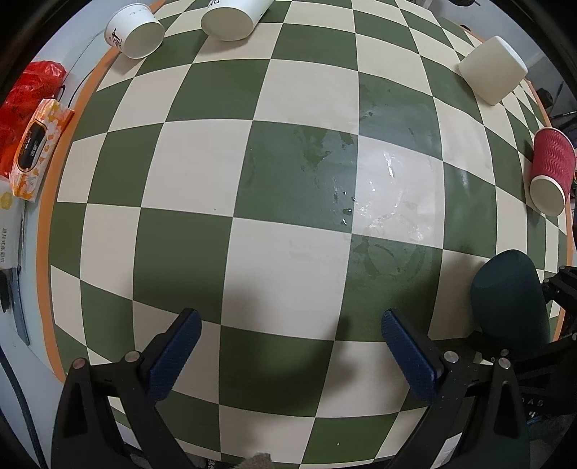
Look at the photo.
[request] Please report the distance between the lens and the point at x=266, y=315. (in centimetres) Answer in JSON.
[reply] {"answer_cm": 14.3}
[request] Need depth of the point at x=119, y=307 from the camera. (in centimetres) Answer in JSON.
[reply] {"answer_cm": 14.2}
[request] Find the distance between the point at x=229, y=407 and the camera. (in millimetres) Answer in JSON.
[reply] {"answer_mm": 140}
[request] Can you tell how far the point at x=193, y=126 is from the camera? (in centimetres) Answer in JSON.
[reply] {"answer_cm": 14.6}
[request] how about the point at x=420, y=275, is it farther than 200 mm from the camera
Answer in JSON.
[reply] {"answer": false}
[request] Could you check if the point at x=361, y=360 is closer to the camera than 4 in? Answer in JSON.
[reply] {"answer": false}
